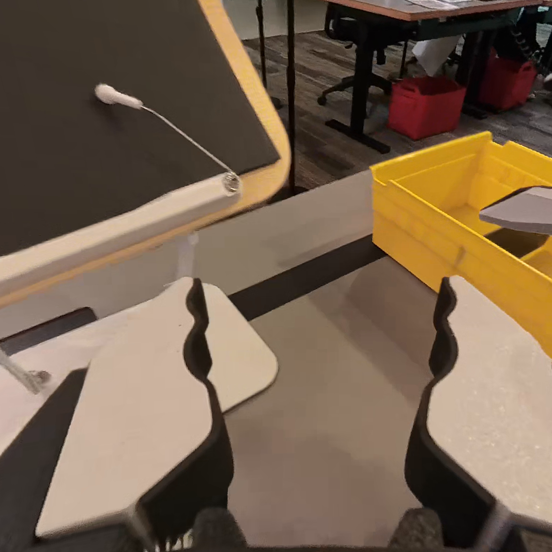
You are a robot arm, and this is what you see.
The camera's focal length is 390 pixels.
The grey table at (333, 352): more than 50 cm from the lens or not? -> no
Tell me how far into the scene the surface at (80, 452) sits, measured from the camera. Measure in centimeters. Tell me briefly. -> Depth: 7 cm.
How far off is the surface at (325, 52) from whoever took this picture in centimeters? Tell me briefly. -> Close to 433 cm.
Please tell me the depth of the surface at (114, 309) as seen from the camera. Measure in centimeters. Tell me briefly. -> I'd estimate 44 cm.
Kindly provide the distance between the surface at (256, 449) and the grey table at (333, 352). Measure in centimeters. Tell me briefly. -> They're about 12 cm apart.
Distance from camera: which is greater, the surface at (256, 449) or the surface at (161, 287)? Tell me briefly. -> Farther: the surface at (161, 287)
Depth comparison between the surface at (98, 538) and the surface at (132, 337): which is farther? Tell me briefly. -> The surface at (132, 337) is deeper.
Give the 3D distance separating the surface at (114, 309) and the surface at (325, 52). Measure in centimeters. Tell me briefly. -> approx 461 cm
